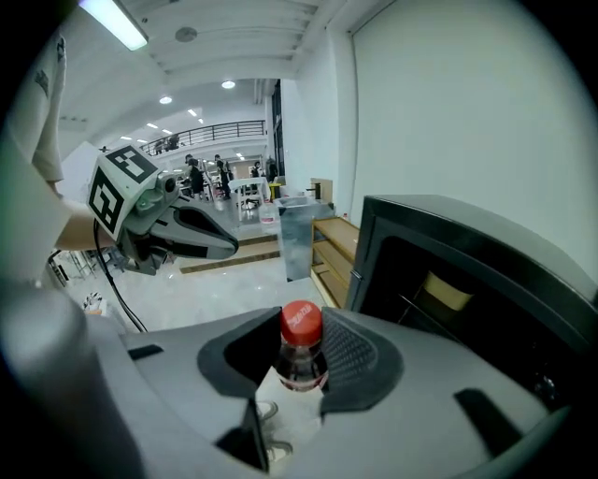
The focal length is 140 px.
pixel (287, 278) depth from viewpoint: 1.6 m.
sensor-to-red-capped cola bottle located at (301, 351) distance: 0.1 m.
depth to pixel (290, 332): 0.1 m.
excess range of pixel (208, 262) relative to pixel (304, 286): 0.3 m.
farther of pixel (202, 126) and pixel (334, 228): Pixel (202, 126).
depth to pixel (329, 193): 1.4 m.
